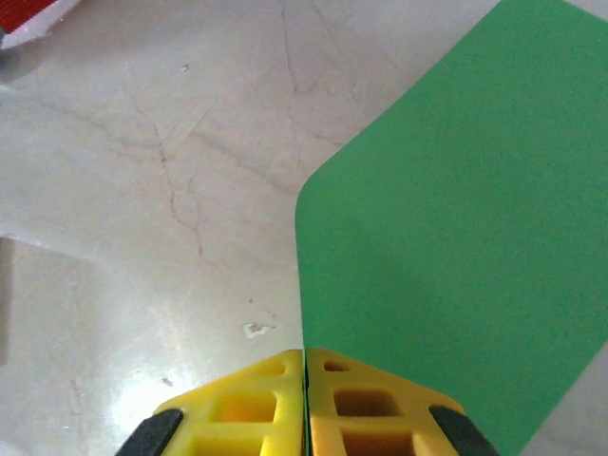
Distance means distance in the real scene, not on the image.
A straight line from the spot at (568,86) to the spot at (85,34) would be 0.25 meters long.
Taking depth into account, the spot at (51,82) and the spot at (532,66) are 0.24 meters apart.
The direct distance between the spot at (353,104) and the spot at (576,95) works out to 0.08 meters.
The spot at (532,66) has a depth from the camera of 0.14 meters.
